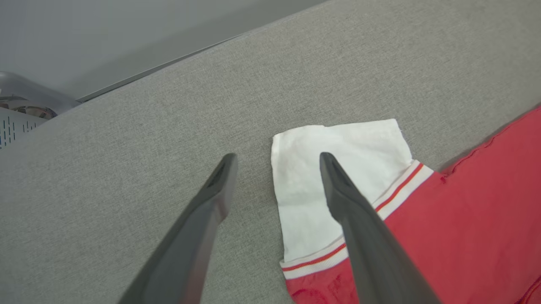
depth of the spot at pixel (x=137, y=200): 183 millimeters
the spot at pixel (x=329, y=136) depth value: 196 millimeters
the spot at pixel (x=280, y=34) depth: 230 millimeters
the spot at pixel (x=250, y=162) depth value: 193 millimeters
